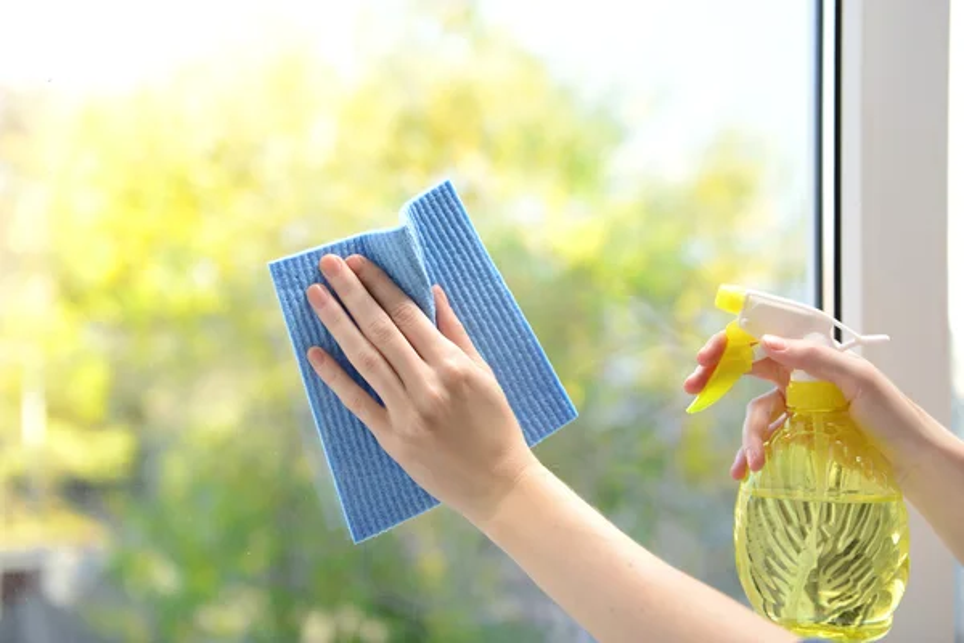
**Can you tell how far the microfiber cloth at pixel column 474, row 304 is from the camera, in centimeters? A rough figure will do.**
96 cm.

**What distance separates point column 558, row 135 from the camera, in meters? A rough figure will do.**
1.18 m.

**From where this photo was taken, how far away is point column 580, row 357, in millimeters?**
1181 mm.

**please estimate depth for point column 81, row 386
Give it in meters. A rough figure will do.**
1.05 m.

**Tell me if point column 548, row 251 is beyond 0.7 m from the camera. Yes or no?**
Yes.

